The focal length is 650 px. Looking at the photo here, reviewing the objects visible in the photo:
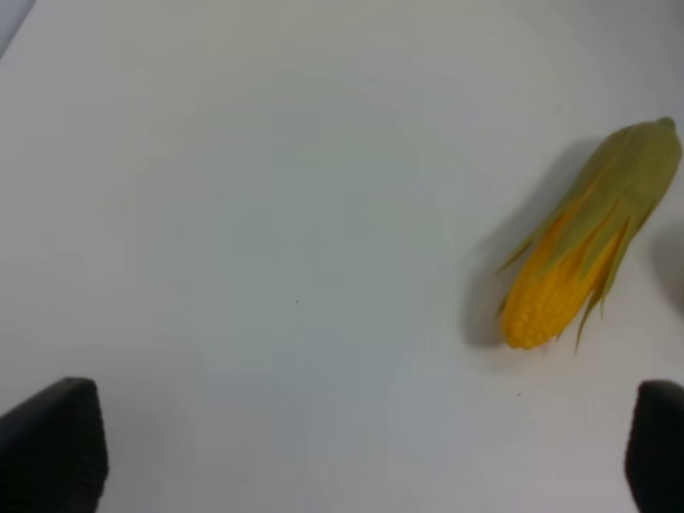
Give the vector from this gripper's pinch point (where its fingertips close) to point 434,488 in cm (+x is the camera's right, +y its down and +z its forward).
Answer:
(4.3, 9.3, 22.7)

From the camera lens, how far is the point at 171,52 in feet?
1.57

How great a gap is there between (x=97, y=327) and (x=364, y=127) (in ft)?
0.73

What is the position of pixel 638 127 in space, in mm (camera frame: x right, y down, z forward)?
(188, -86, 424)

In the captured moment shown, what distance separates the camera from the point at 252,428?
0.36m

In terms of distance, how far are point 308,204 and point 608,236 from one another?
18.8cm

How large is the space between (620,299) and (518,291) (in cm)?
9.2

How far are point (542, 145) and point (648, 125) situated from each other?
0.07 metres

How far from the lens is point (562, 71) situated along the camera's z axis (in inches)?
19.56

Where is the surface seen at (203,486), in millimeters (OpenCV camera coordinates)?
(-76, 118, 342)

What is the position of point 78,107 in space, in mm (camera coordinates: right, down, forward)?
(-186, -106, 451)

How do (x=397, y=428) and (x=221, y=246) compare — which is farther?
(x=221, y=246)

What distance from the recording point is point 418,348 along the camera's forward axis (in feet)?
1.29

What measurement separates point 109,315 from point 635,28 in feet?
1.48

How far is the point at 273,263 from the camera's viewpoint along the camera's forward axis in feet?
1.35

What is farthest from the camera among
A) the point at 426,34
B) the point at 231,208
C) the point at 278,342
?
the point at 426,34

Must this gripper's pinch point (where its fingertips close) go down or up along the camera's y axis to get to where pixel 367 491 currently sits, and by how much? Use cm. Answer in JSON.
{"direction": "down", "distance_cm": 9.3}

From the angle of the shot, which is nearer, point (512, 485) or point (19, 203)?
point (512, 485)

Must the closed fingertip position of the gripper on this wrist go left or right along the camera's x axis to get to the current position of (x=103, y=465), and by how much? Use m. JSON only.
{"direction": "left", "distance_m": 0.050}

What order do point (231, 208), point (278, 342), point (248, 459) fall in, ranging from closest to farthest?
point (248, 459), point (278, 342), point (231, 208)

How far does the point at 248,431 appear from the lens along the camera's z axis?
0.36 m

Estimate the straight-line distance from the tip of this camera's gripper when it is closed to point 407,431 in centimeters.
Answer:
25.3

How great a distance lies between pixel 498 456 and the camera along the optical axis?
36.4cm

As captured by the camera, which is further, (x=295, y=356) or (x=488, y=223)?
(x=488, y=223)

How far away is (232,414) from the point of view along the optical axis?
1.191ft

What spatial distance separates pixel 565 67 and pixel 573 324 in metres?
0.21

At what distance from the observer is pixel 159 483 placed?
0.34m
